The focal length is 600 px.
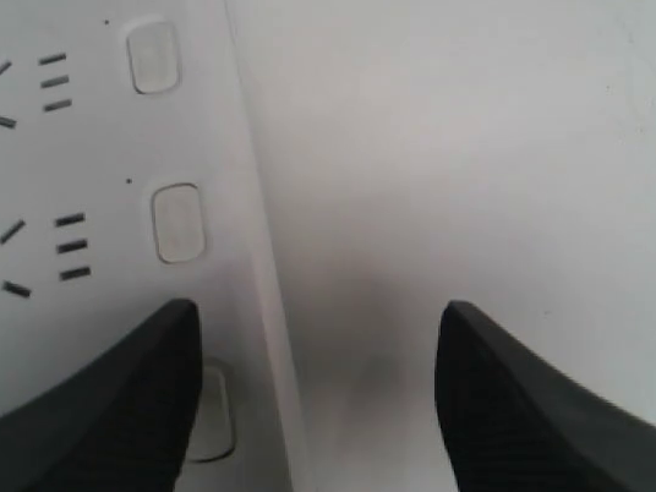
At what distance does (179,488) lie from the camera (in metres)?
0.123

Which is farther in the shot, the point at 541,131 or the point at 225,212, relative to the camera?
the point at 541,131

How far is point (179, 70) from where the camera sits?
0.452ft

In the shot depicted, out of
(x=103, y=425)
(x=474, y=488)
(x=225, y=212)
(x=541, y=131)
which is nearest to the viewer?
(x=103, y=425)

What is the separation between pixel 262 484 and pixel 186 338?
0.120 ft

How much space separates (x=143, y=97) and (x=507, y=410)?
0.334 ft

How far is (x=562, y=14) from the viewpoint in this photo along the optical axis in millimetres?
157

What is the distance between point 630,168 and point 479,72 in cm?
4.4

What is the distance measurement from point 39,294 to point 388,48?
10.6cm

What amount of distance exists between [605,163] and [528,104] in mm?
24

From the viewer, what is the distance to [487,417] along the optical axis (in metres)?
0.095

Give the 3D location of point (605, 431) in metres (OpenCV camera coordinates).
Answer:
(0.033, 0.022, 0.074)

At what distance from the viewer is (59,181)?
13.6 cm

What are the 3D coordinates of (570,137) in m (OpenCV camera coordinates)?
(0.061, -0.027, 0.153)

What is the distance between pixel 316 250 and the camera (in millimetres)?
155

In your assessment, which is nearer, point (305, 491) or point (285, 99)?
point (305, 491)

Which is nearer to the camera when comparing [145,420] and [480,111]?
[145,420]

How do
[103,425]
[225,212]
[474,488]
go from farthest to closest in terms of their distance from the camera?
1. [225,212]
2. [474,488]
3. [103,425]

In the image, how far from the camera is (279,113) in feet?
0.529

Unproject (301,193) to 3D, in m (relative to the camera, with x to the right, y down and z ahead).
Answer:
(-0.007, -0.014, 0.158)

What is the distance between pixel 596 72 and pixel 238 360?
0.372 ft

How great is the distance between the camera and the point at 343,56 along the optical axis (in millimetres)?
161

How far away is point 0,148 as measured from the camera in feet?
0.455
